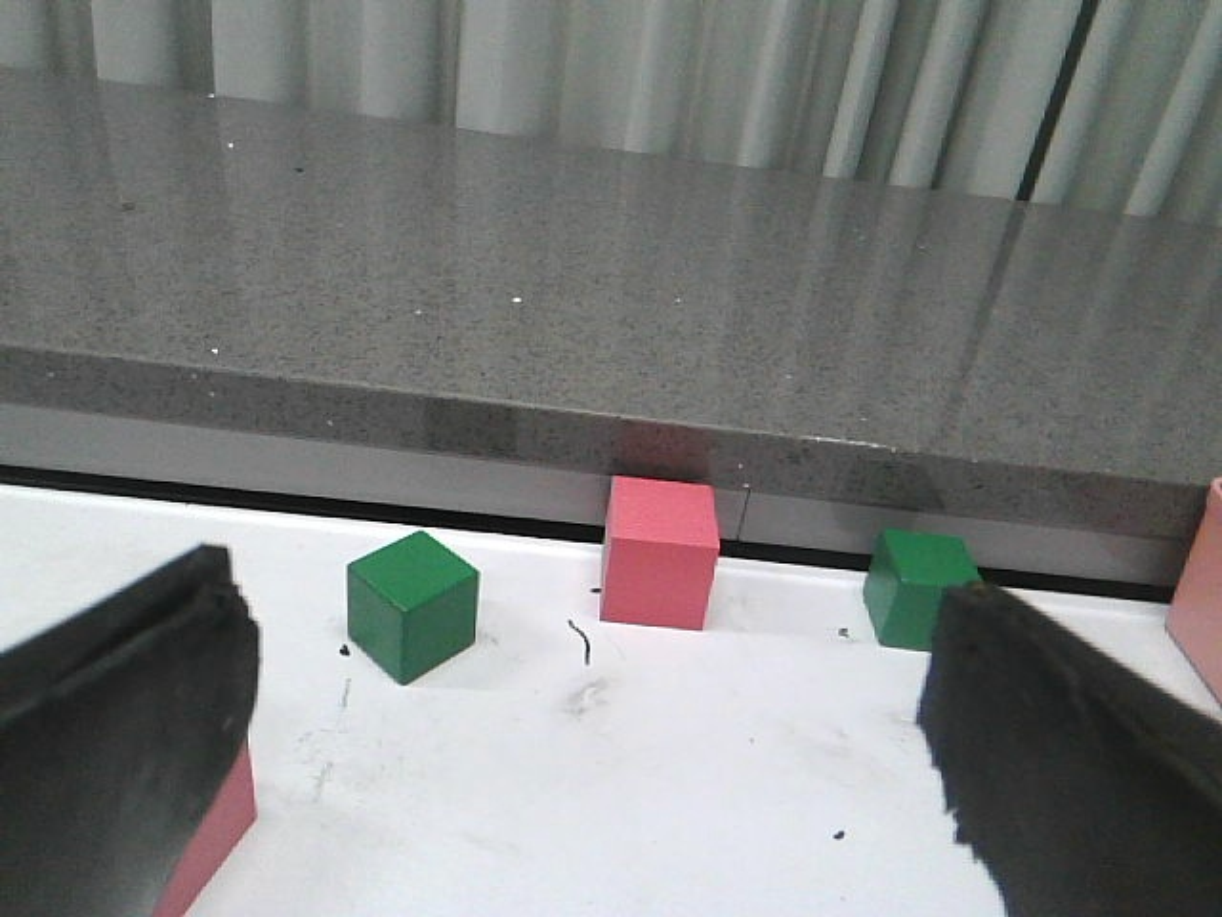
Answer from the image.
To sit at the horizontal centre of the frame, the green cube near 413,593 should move right.
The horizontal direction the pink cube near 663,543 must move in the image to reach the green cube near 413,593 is left.
